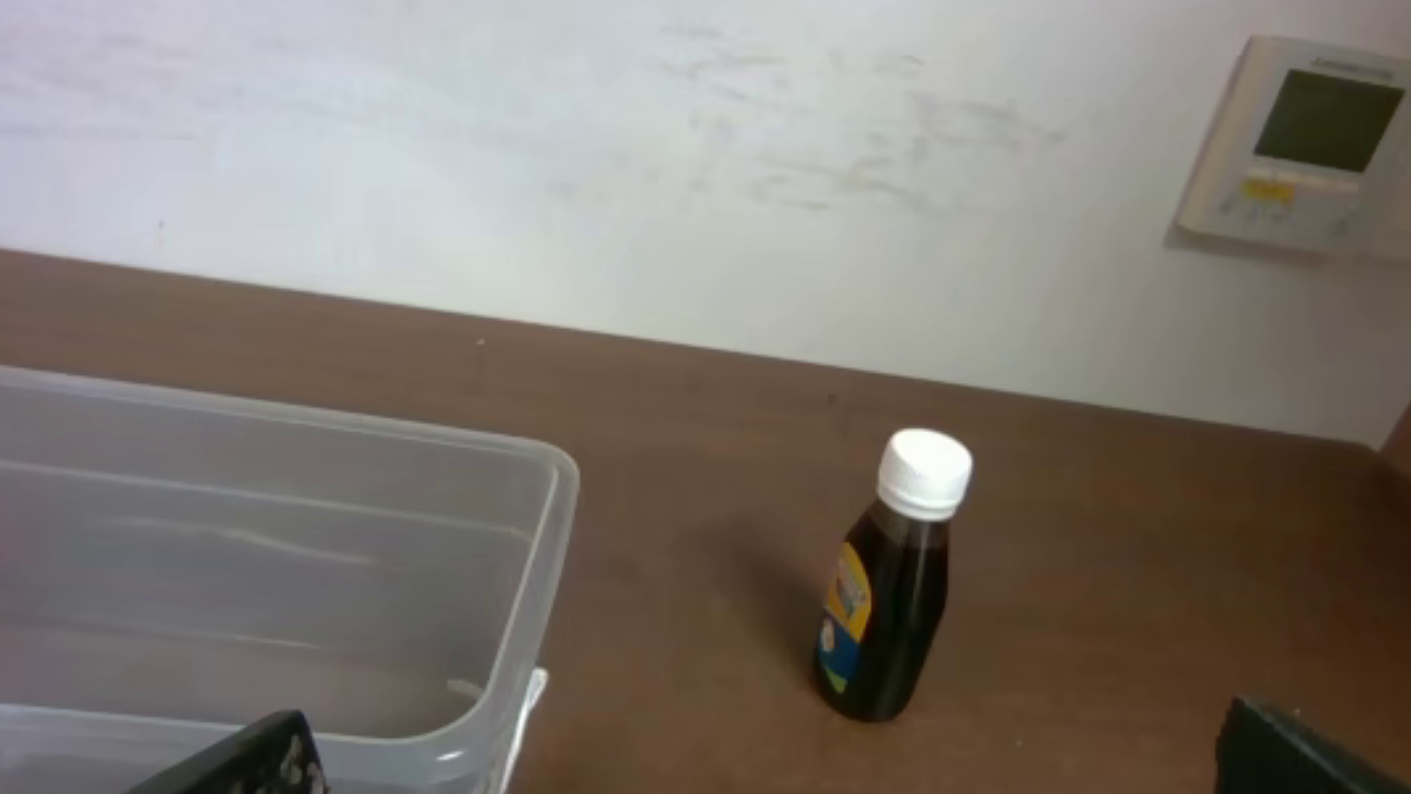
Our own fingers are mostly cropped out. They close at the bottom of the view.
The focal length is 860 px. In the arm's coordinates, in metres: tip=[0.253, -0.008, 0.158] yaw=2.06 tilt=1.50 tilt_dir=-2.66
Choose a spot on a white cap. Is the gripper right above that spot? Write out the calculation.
White cap: pixel (930, 461)
Going straight down, the gripper lands: below the image
Error right in the image ≈ 0.075 m
Error up in the image ≈ 0.189 m
Image right, in the arm's axes = (cos(yaw), sin(yaw)) = (cos(2.06), sin(2.06)) = (-0.470, 0.883)
Image up, in the arm's axes = (-sin(yaw), cos(yaw)) = (-0.883, -0.470)
Move = error right × image right + error up × image up = 0.075 × (-0.470, 0.883) + 0.189 × (-0.883, -0.470) = (-0.202, -0.023) m
Target = tip + move = (0.253, -0.008) + (-0.202, -0.023) = (0.051, -0.031) m
Distance to move = √((-0.202)² + (-0.023)²) = 0.203 m
Lined up (within 0.02 m)? 0.203 ≥ 0.02, so no
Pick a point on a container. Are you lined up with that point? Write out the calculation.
Container: pixel (194, 562)
Going straight down, the gripper lands: below the image
Error right in the image ≈ -0.171 m
Error up in the image ≈ 0.172 m
Image right, in the arm's axes = (cos(yaw), sin(yaw)) = (cos(2.06), sin(2.06)) = (-0.470, 0.883)
Image up, in the arm's axes = (-sin(yaw), cos(yaw)) = (-0.883, -0.470)
Move = error right × image right + error up × image up = -0.171 × (-0.470, 0.883) + 0.172 × (-0.883, -0.470) = (-0.072, -0.232) m
Target = tip + move = (0.253, -0.008) + (-0.072, -0.232) = (0.181, -0.240) m
Distance to move = √((-0.072)² + (-0.232)²) = 0.243 m
Lined up (within 0.02 m)? 0.243 ≥ 0.02, so no
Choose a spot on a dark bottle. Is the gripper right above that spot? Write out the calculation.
Dark bottle: pixel (882, 617)
Going straight down, the gripper lands: below the image
Error right in the image ≈ 0.072 m
Error up in the image ≈ 0.178 m
Image right, in the arm's axes = (cos(yaw), sin(yaw)) = (cos(2.06), sin(2.06)) = (-0.470, 0.883)
Image up, in the arm's axes = (-sin(yaw), cos(yaw)) = (-0.883, -0.470)
Move = error right × image right + error up × image up = 0.072 × (-0.470, 0.883) + 0.178 × (-0.883, -0.470) = (-0.191, -0.020) m
Target = tip + move = (0.253, -0.008) + (-0.191, -0.020) = (0.062, -0.028) m
Distance to move = √((-0.191)² + (-0.020)²) = 0.192 m
Lined up (within 0.02 m)? 0.192 ≥ 0.02, so no
